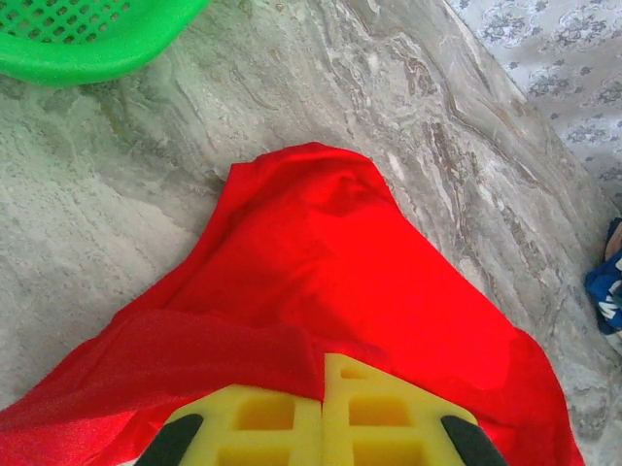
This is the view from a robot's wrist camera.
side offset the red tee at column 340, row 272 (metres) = 0.017 to the right
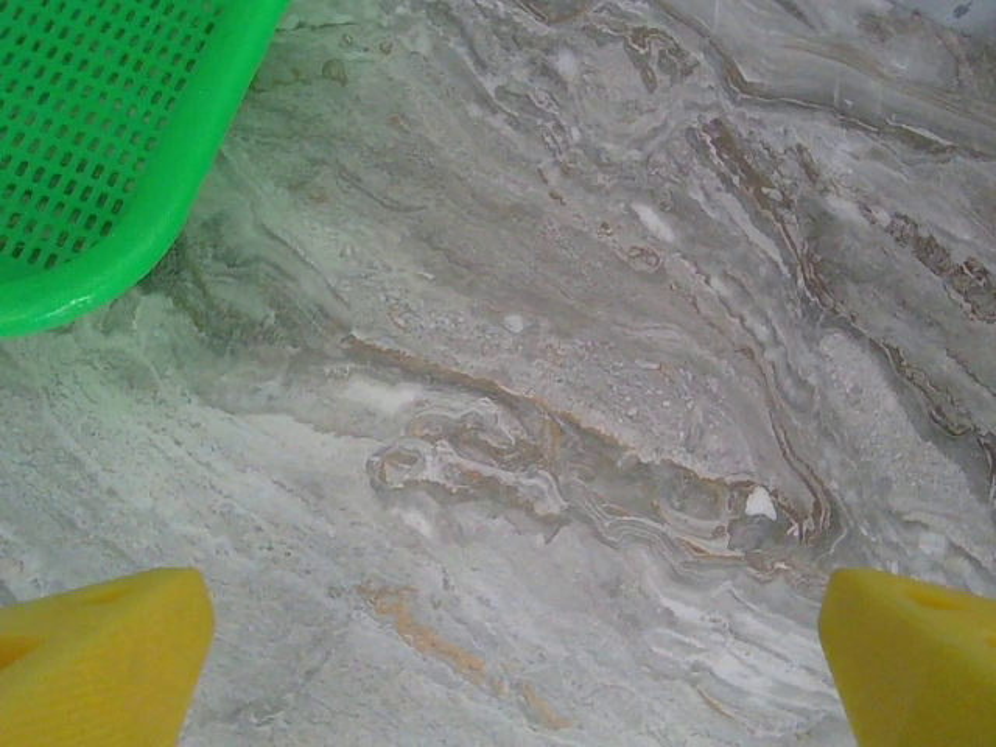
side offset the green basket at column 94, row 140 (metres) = 0.196 to the left
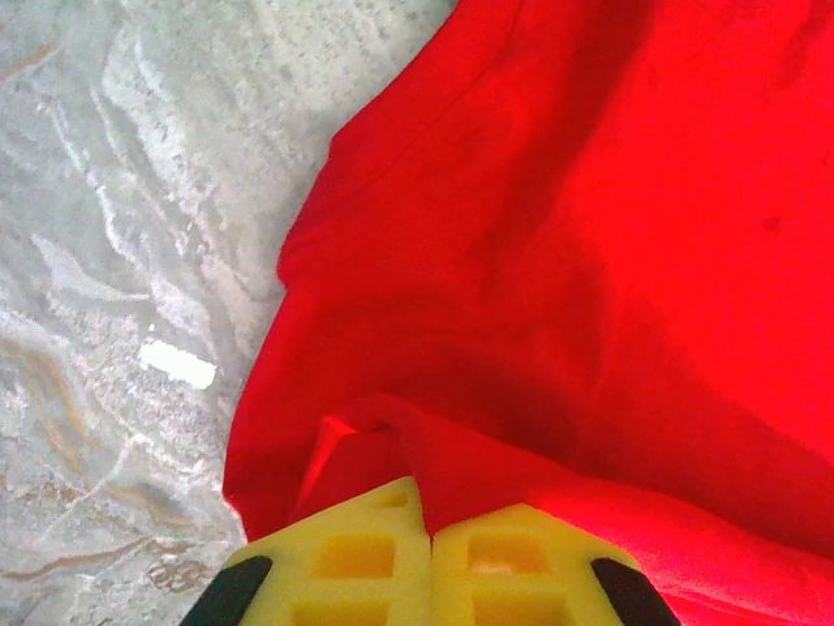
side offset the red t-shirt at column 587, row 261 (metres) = 0.057 to the right
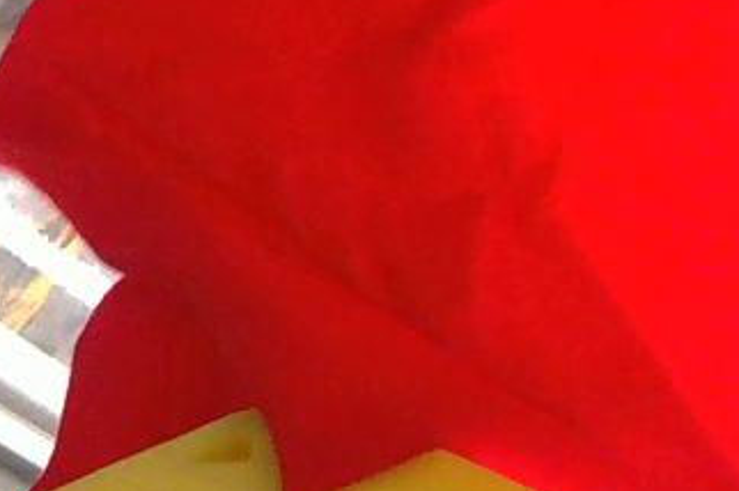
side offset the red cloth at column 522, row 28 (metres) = 0.052 to the right
